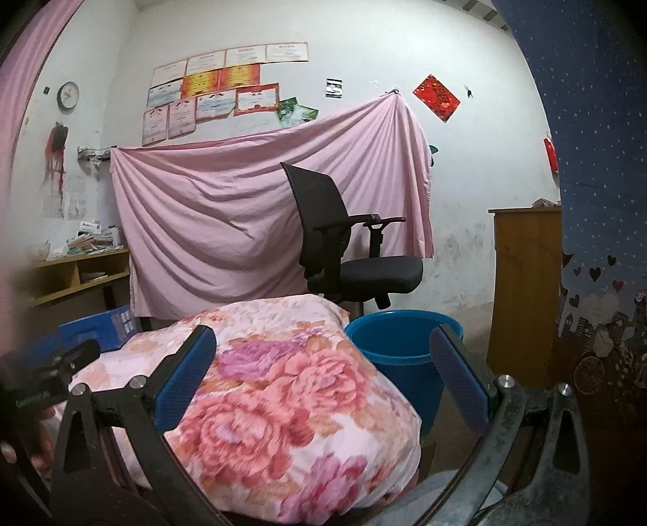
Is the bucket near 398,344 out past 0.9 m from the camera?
no
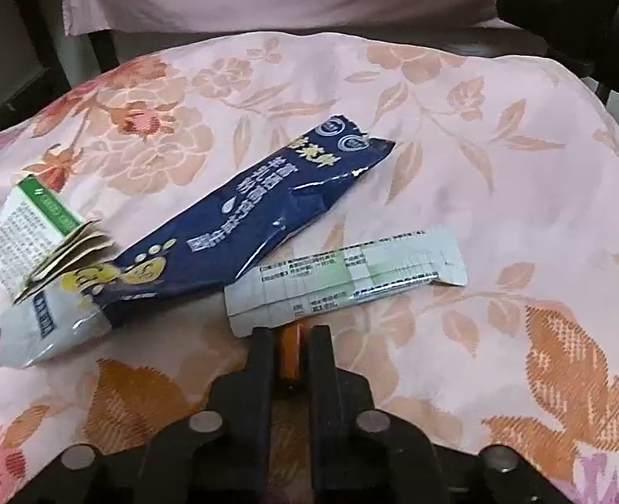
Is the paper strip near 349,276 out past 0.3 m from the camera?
no
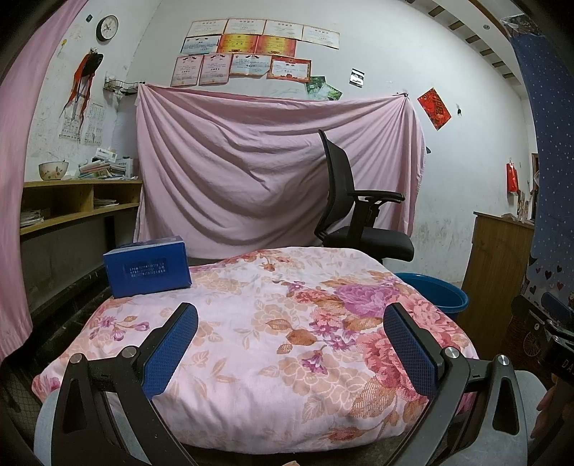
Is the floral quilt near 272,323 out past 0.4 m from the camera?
no
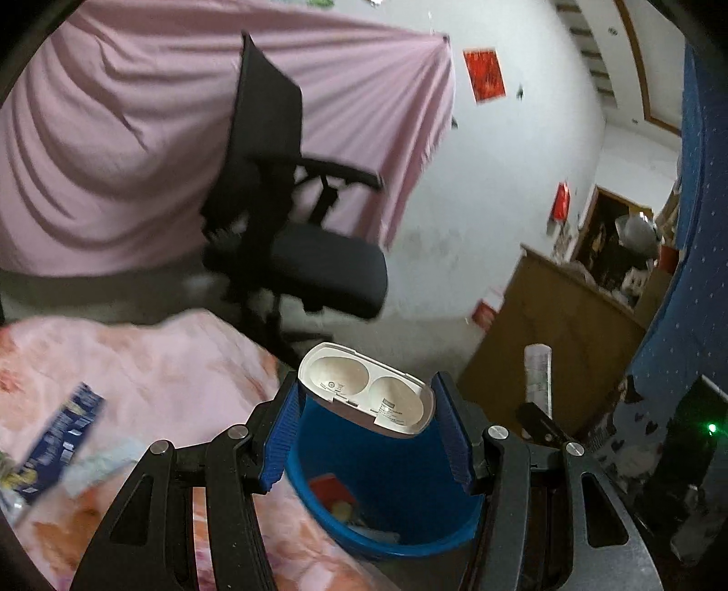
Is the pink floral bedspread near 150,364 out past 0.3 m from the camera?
no
